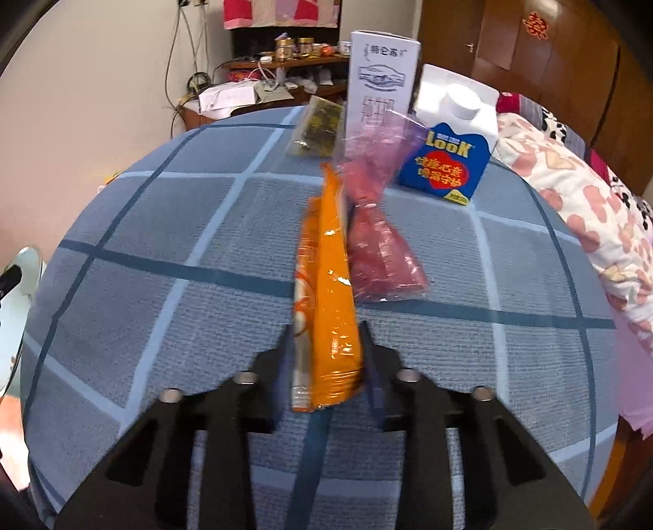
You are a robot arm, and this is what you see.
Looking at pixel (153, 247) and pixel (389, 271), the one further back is pixel (153, 247).
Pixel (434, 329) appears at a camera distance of 0.135 m.
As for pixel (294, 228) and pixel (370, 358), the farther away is pixel (294, 228).
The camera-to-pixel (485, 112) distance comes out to 0.144 m.
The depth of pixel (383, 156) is 0.143 m.
